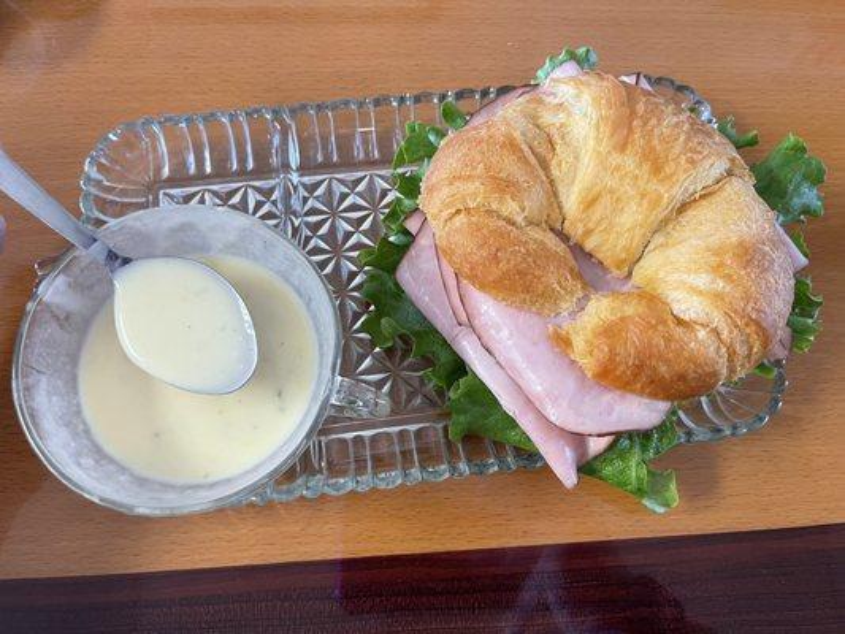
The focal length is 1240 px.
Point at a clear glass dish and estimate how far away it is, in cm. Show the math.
Location: (333, 230)
Opposite edges: (138, 121), (714, 439)
Apparent size = √((714 − 138)² + (439 − 121)²) = 658 px
Physical size ≈ 24.5 cm
Depth = focal length × physical size ÷ apparent size = 1240 × 24.5 ÷ 658 = 46.2 cm
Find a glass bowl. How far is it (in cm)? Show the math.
Location: (70, 330)
Opposite edges: (35, 450), (292, 244)
Apparent size = √((292 − 35)² + (450 − 244)²) = 329 px
Physical size ≈ 10.7 cm
Depth = focal length × physical size ÷ apparent size = 1240 × 10.7 ÷ 329 = 40.3 cm
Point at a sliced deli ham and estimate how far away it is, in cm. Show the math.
Location: (485, 366)
Opposite edges: (406, 255), (574, 484)
Apparent size = √((574 − 406)² + (484 − 255)²) = 284 px
Physical size ≈ 9.5 cm
Depth = focal length × physical size ÷ apparent size = 1240 × 9.5 ÷ 284 = 41.5 cm
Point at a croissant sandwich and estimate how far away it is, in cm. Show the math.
Location: (590, 265)
Opposite edges: (365, 255), (806, 281)
Apparent size = √((806 − 365)² + (281 − 255)²) = 442 px
Physical size ≈ 14.1 cm
Depth = focal length × physical size ÷ apparent size = 1240 × 14.1 ÷ 442 = 39.6 cm
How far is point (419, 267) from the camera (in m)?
0.427
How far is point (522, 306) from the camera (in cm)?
39.3
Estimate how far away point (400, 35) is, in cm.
49.8
